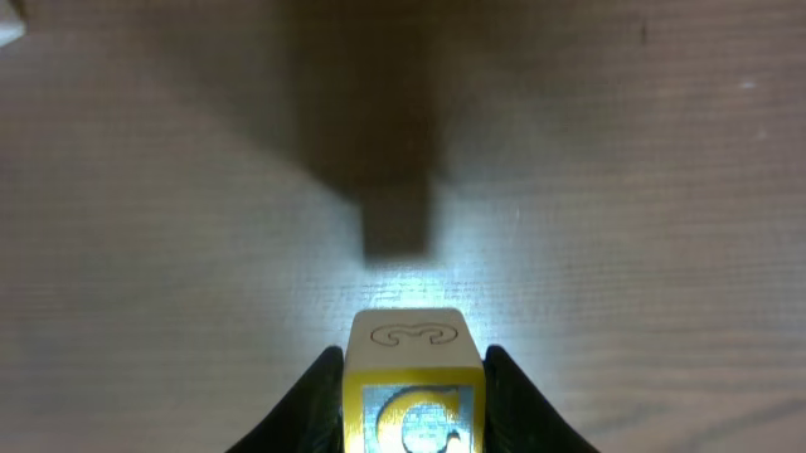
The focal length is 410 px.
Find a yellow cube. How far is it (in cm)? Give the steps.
Position in the image: (412, 395)
Opposite edges: (343, 381), (484, 381)
Apparent size = 484 − 343 = 141 px
Actual size ≈ 2.8 cm
Depth = focal length × actual size / apparent size = 410 × 2.8 / 141 = 8.1 cm
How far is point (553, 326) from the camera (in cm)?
15.3
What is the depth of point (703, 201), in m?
0.137
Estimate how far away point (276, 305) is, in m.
0.146
